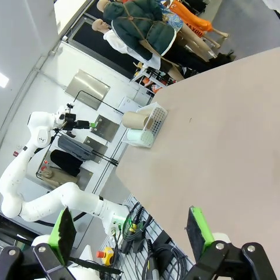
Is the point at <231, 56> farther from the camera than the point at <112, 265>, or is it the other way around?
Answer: The point at <231, 56> is the farther one.
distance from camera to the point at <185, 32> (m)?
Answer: I'd estimate 2.25 meters.
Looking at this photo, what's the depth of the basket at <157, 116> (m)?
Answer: It's 0.94 meters away.
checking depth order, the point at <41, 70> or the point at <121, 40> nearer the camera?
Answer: The point at <121, 40>, I think.
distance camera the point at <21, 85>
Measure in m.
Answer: 3.63 meters.
